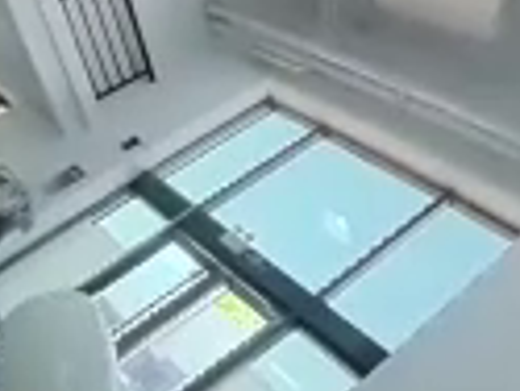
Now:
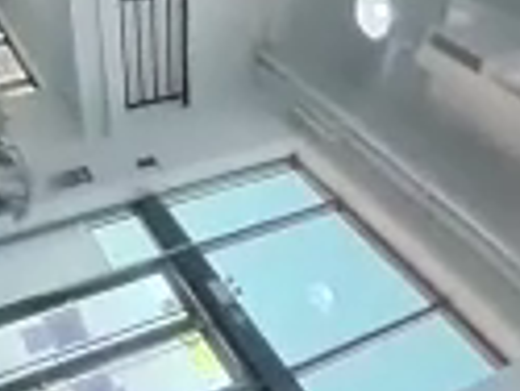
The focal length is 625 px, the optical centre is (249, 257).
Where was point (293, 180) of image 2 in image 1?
[274, 121]
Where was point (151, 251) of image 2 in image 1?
[159, 224]
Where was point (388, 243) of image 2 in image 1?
[381, 153]
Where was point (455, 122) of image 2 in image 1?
[410, 20]
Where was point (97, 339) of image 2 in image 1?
[131, 318]
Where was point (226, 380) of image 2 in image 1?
[261, 322]
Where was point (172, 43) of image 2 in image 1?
[122, 24]
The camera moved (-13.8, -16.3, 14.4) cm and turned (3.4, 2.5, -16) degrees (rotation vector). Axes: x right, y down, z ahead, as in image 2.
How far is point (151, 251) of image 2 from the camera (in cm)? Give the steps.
Match in image 1: (159, 224)
Lens distortion: small
Corrected for the turn = (159, 224) rotated by (-3.4, -2.5, 16) degrees = (139, 233)
Shift in y = 233 − 251 = -18 px
Pixels from centre = 233 − 257 = -24 px
Depth = (focal length × move down − pixels from centre × move ahead) / shift = (625 × (-16.3) − (-24) × 14.4) / (-18) = (-10187.5 − (-345.6)) / (-18) = -9841.9 / (-18) = 546.8 cm
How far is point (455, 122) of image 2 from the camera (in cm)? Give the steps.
Match in image 1: (410, 20)
Lens distortion: too large to triangulate
Estimated depth ≈ 584.3 cm
